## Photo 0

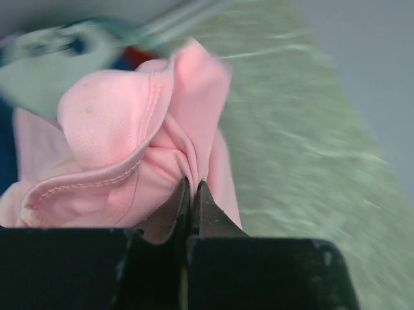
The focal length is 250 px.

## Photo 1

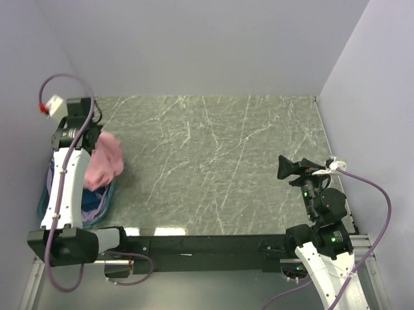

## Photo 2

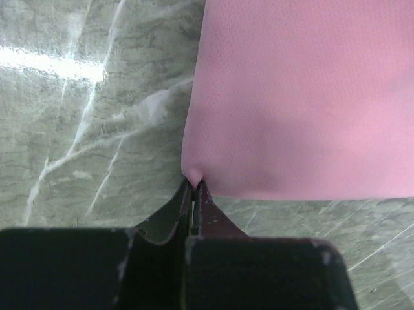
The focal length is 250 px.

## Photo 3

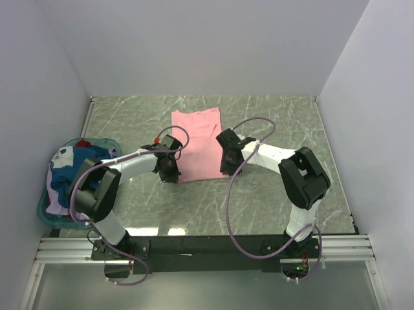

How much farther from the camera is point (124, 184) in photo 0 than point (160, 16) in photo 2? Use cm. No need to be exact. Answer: 5 centimetres
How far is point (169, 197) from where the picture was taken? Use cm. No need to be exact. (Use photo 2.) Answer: 16 centimetres
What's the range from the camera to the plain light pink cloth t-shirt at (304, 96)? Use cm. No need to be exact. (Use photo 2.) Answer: 13 centimetres
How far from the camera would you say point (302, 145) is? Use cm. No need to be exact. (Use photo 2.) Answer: 14 centimetres
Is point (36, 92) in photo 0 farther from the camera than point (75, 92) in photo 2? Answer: yes
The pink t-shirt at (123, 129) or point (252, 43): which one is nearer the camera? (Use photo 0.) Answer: the pink t-shirt at (123, 129)
